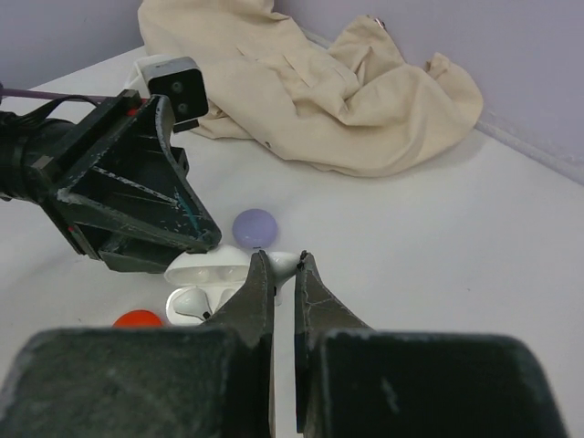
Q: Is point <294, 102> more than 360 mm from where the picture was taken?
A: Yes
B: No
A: A
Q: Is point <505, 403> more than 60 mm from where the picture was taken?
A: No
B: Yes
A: A
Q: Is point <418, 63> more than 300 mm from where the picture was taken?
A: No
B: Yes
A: B
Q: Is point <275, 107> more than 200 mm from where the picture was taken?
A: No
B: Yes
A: B
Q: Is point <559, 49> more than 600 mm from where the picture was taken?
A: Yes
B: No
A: B
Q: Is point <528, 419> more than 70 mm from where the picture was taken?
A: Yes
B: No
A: B
